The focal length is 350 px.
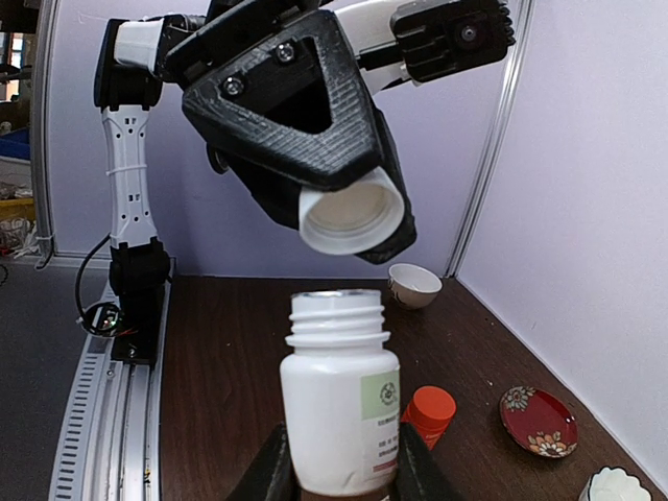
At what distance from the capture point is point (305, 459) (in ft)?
0.23

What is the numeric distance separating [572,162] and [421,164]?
352 mm

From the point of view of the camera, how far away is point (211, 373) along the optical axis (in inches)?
18.28

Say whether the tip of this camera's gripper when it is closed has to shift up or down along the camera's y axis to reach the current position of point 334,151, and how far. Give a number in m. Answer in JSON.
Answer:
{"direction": "up", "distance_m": 0.077}

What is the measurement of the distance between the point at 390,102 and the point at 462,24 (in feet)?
2.05

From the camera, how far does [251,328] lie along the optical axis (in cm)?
57.5

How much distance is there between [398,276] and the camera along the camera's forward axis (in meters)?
0.76

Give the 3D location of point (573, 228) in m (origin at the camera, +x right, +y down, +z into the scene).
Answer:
(0.485, -0.041, 0.622)

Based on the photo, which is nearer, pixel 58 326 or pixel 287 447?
pixel 287 447

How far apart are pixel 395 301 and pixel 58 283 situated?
694 mm

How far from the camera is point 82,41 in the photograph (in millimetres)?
451

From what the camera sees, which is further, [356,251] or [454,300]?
[454,300]

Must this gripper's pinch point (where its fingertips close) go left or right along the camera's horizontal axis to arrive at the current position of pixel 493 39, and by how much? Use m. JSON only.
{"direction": "right", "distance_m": 0.068}

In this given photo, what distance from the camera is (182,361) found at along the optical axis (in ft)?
1.53

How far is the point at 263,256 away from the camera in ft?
2.53

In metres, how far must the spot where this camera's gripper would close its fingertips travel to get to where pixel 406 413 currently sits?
0.32

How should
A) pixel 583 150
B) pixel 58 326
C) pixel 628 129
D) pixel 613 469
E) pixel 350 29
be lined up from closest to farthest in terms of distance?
pixel 350 29
pixel 613 469
pixel 58 326
pixel 628 129
pixel 583 150

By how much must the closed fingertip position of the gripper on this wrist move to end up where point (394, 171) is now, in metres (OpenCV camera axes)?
(0.016, -0.079, 0.018)

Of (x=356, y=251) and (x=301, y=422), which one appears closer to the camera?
(x=301, y=422)

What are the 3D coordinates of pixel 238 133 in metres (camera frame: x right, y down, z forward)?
(-0.029, -0.033, 0.097)

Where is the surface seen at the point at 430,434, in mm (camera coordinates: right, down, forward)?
(102, 209, 350)

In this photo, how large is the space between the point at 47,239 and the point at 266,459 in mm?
765

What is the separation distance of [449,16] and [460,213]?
841 millimetres

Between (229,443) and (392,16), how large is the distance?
0.44 metres

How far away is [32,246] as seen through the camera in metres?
0.56

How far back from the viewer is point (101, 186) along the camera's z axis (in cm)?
58.6

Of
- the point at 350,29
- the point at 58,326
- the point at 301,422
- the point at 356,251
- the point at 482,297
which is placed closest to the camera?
the point at 301,422
